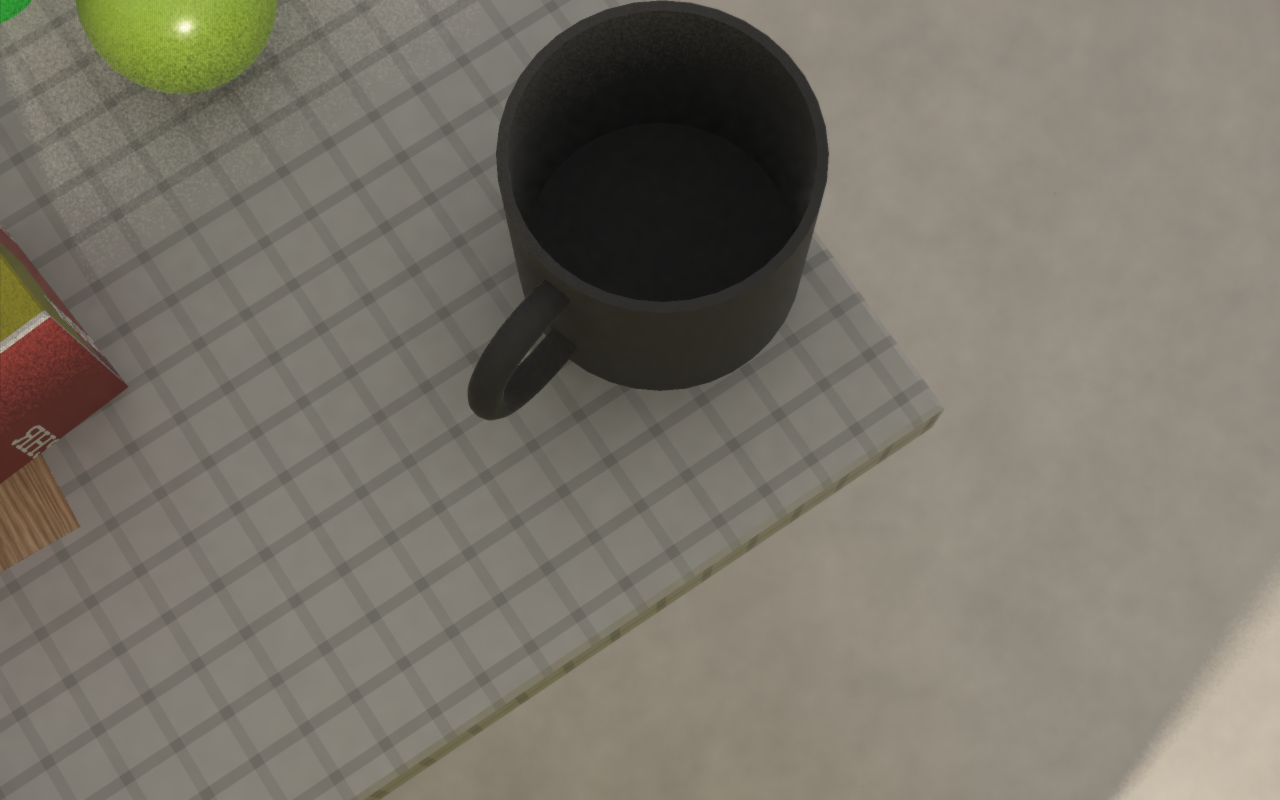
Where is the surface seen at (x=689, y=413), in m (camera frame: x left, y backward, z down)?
(-0.015, -0.556, 0.004)

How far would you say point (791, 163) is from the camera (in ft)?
1.76

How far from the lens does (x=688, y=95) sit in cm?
55.1

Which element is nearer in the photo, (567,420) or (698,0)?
(567,420)

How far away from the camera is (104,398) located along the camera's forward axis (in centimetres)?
55.2

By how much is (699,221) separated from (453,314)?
0.08 m

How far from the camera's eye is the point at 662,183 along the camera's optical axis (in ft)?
1.87

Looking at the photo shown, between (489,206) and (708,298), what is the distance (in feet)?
0.39

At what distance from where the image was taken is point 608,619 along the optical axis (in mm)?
541

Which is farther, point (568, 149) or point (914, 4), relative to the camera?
point (914, 4)

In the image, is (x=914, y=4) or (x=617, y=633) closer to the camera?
(x=617, y=633)

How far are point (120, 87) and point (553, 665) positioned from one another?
23.0 cm

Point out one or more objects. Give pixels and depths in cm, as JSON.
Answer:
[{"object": "mug", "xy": [652, 201], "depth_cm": 56.8}]

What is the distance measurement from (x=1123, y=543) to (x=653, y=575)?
2.626 ft

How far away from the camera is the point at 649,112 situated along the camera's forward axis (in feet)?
1.86

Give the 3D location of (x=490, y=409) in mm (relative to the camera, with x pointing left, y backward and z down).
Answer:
(41, -504, 3)

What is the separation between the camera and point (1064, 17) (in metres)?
1.37

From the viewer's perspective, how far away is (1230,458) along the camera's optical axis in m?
1.28
